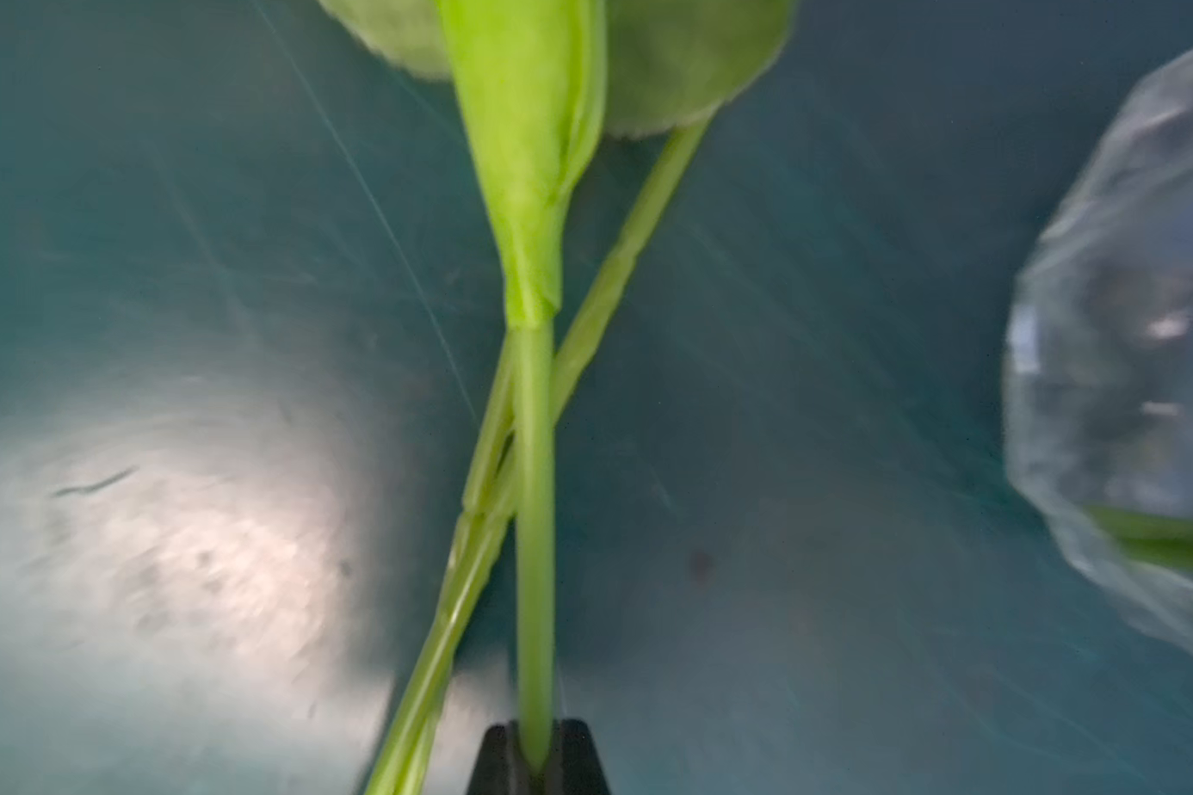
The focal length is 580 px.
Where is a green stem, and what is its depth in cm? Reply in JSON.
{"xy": [531, 340], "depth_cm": 8.2}
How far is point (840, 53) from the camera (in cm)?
10.4
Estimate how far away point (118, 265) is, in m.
0.098
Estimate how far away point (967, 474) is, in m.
0.122
